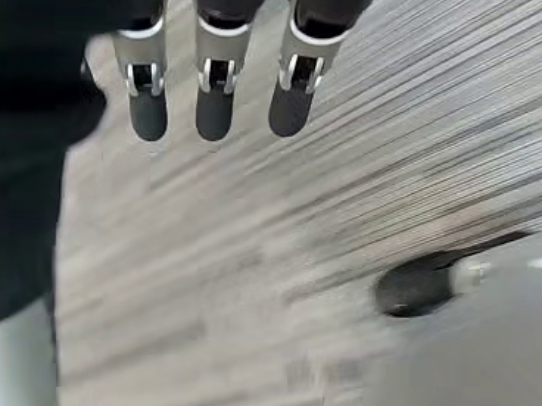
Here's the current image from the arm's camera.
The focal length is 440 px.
[request] Okay, how far behind the point at (71, 115) does the point at (184, 147) sit in metres? Return JSON.
[reply] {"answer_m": 0.662}
[request] Checking: how far is the point at (280, 387) from my camera right now in metres? Return JSON.
[reply] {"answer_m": 0.666}
[request] Say the depth of the point at (467, 209). Report lengths in metres. Return JSON.
[reply] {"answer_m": 0.597}
[request] Camera-to-point at (304, 49) range in metres? Return JSON.
[reply] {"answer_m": 0.140}
[request] How distant is the point at (184, 147) from the point at (467, 209) in metres? Return JSON.
[reply] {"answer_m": 0.408}
[request] How far is the point at (171, 327) from me, looking through this camera in metres? Return JSON.
[reply] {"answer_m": 0.736}
